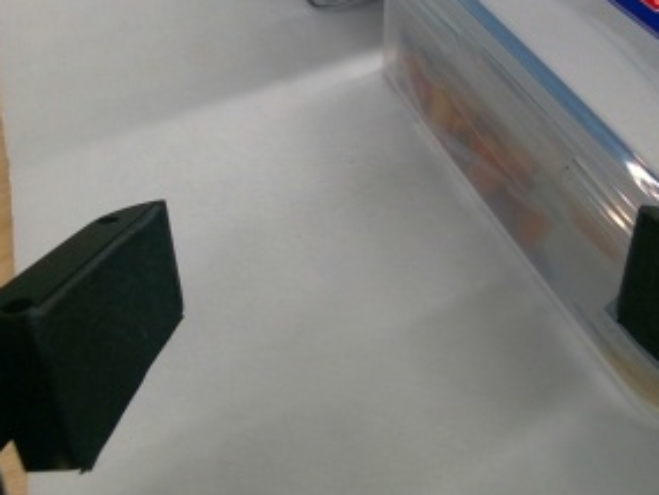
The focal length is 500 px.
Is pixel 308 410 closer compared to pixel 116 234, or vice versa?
pixel 116 234

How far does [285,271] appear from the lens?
0.573 ft

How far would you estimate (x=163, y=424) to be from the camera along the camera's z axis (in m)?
0.150

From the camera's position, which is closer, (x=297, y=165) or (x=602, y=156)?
(x=602, y=156)

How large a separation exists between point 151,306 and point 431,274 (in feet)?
0.343

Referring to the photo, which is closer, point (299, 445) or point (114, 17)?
point (299, 445)

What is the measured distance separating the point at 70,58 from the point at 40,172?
0.068 meters

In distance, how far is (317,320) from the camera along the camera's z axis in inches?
6.47

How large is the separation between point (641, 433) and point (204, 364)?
0.433 feet

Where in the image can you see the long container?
[616,100]

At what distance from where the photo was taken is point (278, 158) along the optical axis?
20.1cm

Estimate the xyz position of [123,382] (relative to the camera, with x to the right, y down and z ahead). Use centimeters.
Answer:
(-3.2, 2.1, 8.2)

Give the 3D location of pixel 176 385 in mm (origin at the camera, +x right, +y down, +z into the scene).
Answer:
(-46, 42, 156)

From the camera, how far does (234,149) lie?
205 mm

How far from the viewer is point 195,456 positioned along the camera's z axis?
5.70 inches

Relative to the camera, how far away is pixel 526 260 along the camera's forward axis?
6.73 inches

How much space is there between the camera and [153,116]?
21.7cm
